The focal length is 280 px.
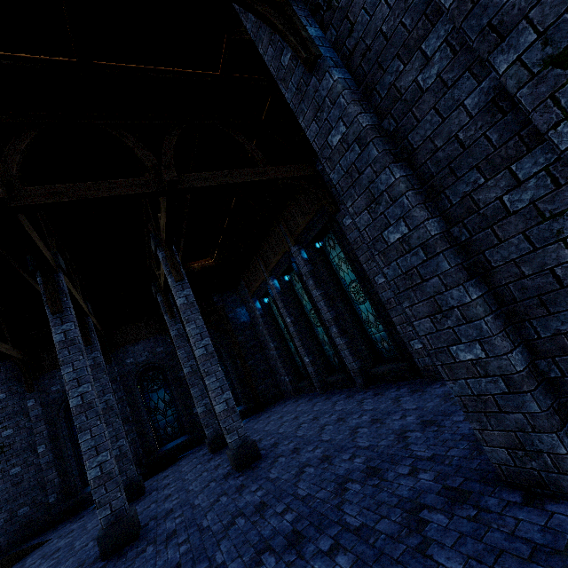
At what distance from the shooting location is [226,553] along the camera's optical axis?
13.6ft

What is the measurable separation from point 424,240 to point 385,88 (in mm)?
1803

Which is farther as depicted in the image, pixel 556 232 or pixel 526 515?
pixel 526 515

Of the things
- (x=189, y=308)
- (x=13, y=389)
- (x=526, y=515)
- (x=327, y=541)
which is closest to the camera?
(x=526, y=515)

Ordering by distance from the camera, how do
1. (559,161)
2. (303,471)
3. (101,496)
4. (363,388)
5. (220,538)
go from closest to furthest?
(559,161) < (220,538) < (303,471) < (101,496) < (363,388)

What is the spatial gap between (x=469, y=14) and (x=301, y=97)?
7.20 feet

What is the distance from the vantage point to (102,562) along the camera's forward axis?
19.1ft

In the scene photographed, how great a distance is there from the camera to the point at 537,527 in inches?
95.7

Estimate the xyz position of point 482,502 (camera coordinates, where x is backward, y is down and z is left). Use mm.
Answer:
(-2943, 2267, -2056)

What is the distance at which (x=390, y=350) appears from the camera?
898cm

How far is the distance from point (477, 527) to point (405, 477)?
132 centimetres

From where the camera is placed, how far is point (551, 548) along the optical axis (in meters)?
2.23

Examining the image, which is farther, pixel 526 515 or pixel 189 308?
pixel 189 308

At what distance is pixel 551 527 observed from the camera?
2.38 m

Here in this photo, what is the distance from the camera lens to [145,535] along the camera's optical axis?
6.12 m

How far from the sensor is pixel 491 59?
7.16ft

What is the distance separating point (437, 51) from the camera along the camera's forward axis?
271 centimetres

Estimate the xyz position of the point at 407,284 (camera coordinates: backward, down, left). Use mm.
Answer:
(-3359, 5, -1464)

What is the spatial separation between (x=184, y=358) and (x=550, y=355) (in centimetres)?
1140

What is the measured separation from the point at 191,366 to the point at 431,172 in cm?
1110

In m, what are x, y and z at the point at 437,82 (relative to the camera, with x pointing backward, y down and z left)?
(-2.79, -1.97, -1.50)

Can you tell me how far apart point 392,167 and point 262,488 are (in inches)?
245

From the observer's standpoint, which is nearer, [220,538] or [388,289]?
[220,538]
